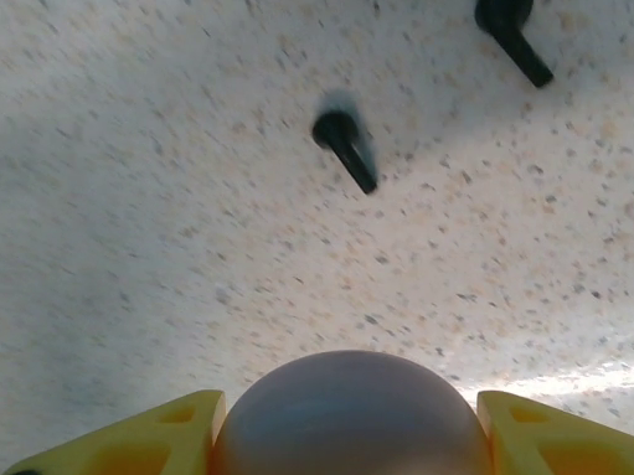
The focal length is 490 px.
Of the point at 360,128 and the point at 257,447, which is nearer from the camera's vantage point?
the point at 257,447

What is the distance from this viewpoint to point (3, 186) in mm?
274

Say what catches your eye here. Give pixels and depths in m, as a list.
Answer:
- round pale pinkish charging case (351, 463): 0.073 m

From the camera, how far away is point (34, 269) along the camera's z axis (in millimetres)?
284

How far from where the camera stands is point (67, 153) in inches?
9.59

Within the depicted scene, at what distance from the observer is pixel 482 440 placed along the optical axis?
0.080 m

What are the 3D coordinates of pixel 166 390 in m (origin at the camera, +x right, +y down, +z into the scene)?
(-0.080, 0.082, 0.264)

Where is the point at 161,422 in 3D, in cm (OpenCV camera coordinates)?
(-2.5, 3.0, 8.0)

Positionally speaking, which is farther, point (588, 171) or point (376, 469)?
point (588, 171)

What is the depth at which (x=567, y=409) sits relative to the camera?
0.552 ft

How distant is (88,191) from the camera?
0.245 meters

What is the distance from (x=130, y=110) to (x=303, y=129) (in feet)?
0.280

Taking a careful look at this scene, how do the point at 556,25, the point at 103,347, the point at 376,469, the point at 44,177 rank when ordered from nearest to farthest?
the point at 376,469, the point at 556,25, the point at 44,177, the point at 103,347

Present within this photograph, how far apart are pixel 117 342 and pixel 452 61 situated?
224mm

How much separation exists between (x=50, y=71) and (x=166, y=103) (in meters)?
0.069

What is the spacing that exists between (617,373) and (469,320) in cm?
5.1

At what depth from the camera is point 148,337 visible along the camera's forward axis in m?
0.258

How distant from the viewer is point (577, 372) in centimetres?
16.3
